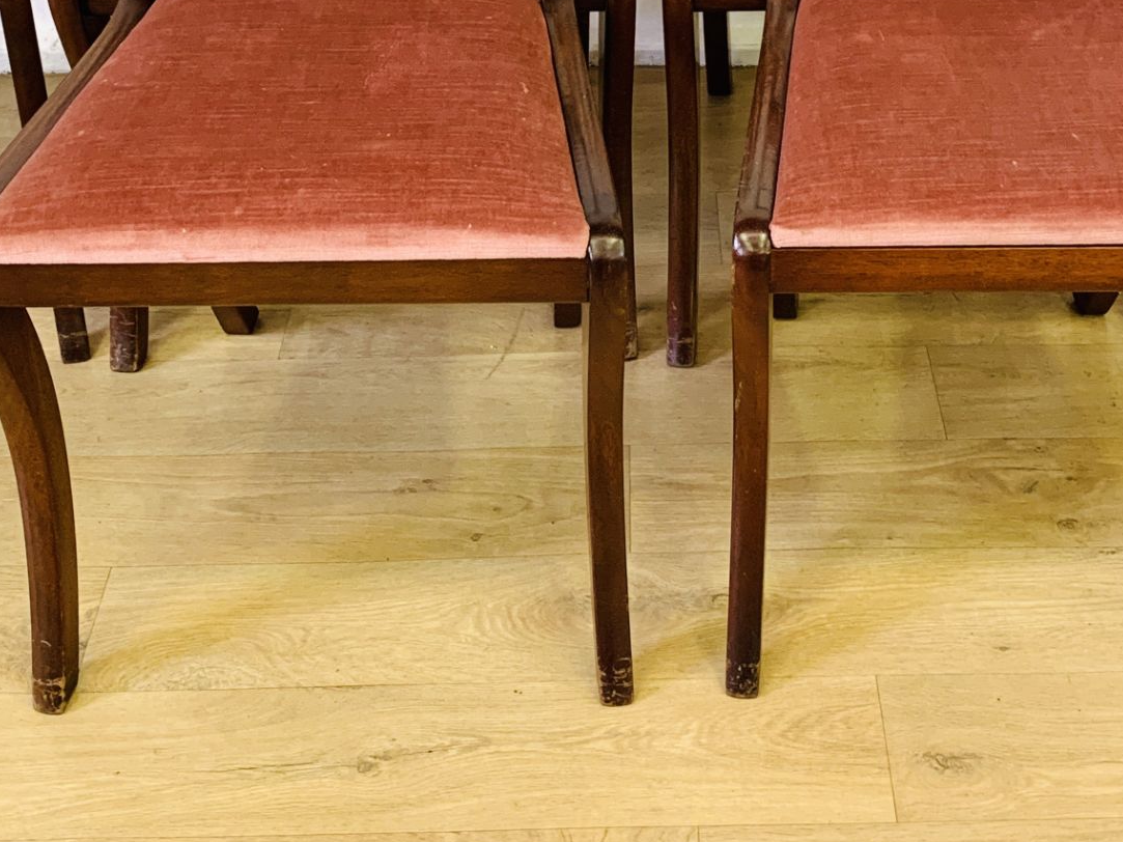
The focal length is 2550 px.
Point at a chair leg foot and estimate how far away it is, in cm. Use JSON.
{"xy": [607, 480], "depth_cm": 191.8}
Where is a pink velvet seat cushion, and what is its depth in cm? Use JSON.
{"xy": [304, 130], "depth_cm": 188.4}
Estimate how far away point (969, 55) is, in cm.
197.5
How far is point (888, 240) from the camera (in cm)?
183.6
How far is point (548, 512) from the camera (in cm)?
218.6
